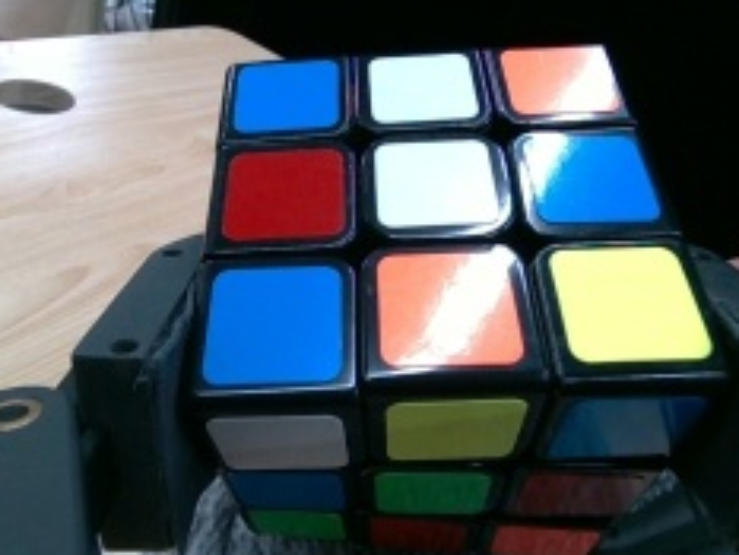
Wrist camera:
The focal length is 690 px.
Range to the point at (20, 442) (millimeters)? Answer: about 66 mm
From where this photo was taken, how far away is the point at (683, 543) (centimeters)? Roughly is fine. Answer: about 13 cm
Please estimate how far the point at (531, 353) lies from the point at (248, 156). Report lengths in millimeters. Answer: about 46 mm
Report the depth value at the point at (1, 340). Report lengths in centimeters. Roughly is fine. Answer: about 26 cm
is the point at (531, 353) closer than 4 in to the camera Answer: yes
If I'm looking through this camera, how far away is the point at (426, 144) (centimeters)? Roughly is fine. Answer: about 9 cm
